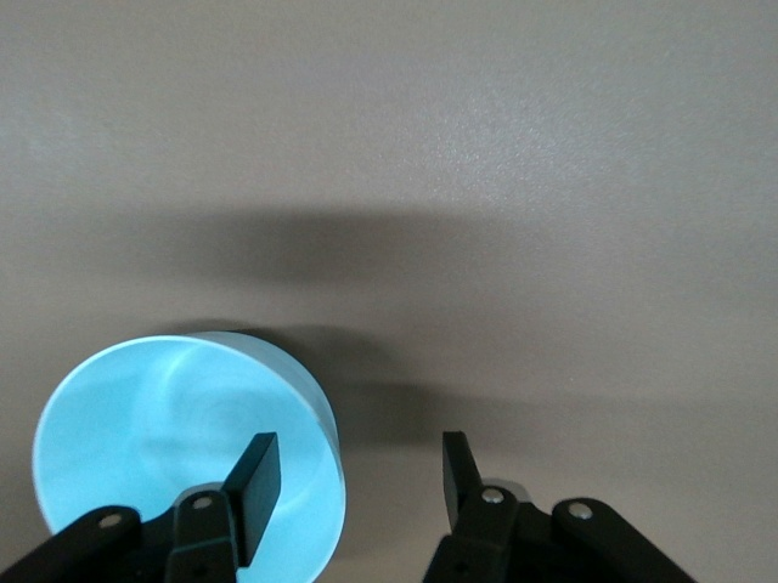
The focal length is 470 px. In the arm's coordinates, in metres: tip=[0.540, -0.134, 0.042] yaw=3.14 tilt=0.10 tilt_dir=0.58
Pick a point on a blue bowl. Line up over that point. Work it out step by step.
Blue bowl: at (152, 419)
Spot straight below the gripper: (377, 400)
Gap right in the image ≈ -0.106 m
Gap up in the image ≈ -0.008 m
Image right, in the arm's axes = (cos(yaw), sin(yaw)) = (cos(3.14), sin(3.14)) = (-1.000, 0.002)
Image up, in the arm's axes = (-sin(yaw), cos(yaw)) = (-0.002, -1.000)
Move = gap right × image right + gap up × image up = -0.106 × (-1.000, 0.002) + (-0.008) × (-0.002, -1.000) = (0.106, 0.008) m
Goal = tip + move = (0.540, -0.134) + (0.106, 0.008) = (0.646, -0.126) m
Length of the move = √(0.106² + 0.008²) = 0.106 m
Already lined up (within 0.02 m)? 0.106 ≥ 0.02, so no
